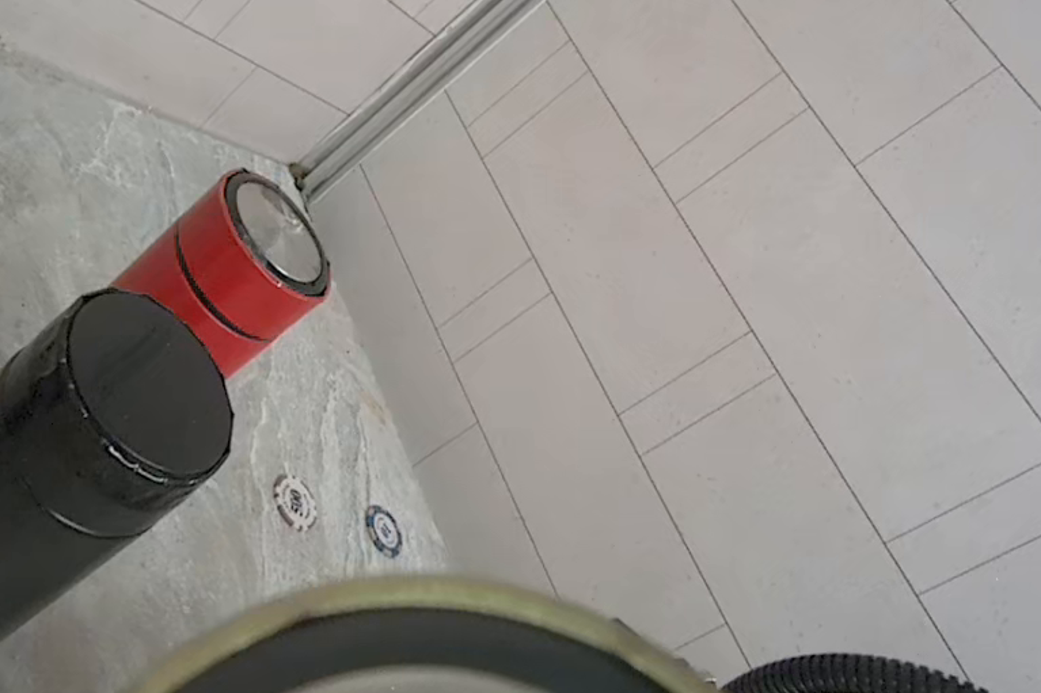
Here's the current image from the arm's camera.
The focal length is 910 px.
Operator: Camera distance of the lid @ 151,385 in inches? Digits only.
Robot: 10.4
Operator: Is the lid @ 151,385 small enough across to fit a 5 inches opening? True or false?
Robot: true
